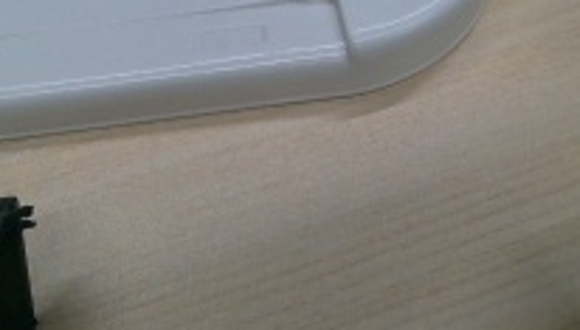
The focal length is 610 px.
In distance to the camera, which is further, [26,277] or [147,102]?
[147,102]

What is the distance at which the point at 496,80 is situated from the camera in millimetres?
120

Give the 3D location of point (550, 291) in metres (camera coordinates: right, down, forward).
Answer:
(0.042, 0.021, 0.099)

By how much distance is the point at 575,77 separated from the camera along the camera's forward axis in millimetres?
121

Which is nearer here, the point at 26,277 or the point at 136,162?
the point at 26,277

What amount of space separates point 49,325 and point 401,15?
80 mm

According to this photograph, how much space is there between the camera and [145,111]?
0.11 m

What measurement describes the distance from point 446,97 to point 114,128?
0.205 feet

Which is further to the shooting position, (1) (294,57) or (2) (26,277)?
(1) (294,57)

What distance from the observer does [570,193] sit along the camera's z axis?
108mm

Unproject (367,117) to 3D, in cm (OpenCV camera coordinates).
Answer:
(1.4, -0.9, 11.5)

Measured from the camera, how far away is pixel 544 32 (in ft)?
0.41

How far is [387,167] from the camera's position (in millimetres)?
110

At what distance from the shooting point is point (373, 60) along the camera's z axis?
0.365 ft

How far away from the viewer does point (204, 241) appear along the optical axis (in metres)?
0.10

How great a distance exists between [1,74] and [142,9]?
2.8cm

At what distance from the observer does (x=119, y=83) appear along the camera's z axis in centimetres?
10.5

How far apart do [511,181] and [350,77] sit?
3.4 centimetres

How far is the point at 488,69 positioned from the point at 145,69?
65mm

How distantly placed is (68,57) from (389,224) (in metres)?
0.06

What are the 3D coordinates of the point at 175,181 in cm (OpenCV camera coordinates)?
(-2.0, 0.3, 10.7)
